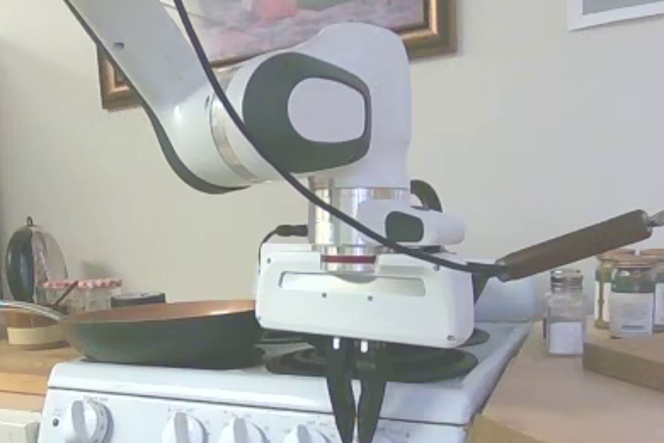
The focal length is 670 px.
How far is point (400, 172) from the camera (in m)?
0.542
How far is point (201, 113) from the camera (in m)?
0.518
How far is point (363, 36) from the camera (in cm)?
51.8
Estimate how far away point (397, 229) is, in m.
0.520
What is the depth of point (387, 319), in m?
0.548
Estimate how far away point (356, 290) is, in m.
0.564
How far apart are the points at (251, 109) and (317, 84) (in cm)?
5.1
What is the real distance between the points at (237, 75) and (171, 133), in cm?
9.4
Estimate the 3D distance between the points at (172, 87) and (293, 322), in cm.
22.5
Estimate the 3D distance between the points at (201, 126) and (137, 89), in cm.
7.2
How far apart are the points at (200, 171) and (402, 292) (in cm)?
19.2
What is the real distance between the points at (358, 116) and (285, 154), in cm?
6.5
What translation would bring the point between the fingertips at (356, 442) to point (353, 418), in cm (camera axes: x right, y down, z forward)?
-0.3, -2.1, -0.2
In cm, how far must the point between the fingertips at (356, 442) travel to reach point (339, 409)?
3.4
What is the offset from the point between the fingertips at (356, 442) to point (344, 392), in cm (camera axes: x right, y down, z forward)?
-1.2, -4.5, -1.0
